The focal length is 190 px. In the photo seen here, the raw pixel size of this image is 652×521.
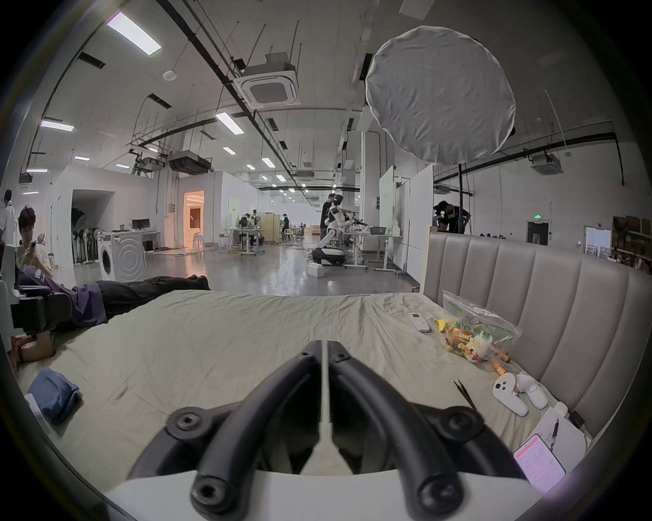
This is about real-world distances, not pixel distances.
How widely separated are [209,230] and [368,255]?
5.657m

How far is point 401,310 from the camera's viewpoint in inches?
31.81

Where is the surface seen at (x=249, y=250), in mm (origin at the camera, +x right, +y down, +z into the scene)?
(-2218, -299, 5255)

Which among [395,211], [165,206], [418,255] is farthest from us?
[165,206]

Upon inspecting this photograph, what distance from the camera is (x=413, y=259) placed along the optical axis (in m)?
3.068

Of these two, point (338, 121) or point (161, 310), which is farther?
point (338, 121)

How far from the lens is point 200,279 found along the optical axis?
4.201ft

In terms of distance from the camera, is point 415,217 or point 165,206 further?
point 165,206

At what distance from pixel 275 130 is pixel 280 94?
4.308 metres

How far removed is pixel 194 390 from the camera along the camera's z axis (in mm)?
305

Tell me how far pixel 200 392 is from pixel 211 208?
7.457m

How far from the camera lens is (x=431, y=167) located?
2181 millimetres

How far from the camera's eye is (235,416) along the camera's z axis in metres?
0.047

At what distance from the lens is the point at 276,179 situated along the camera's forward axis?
7460mm

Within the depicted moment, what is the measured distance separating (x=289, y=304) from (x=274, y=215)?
669.0 centimetres

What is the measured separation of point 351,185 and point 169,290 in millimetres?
7290

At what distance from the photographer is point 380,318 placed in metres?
0.736

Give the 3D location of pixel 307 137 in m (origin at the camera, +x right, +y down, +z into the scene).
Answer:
(-0.749, -4.817, 6.523)

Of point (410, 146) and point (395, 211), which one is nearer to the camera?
point (410, 146)

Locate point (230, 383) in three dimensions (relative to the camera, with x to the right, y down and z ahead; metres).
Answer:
(-0.226, 0.290, 0.360)

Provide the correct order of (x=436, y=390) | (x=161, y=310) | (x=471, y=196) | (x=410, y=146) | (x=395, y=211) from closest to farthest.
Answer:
(x=436, y=390) < (x=161, y=310) < (x=410, y=146) < (x=395, y=211) < (x=471, y=196)

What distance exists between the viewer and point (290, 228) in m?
7.192

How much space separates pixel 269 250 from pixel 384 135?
17.853 ft
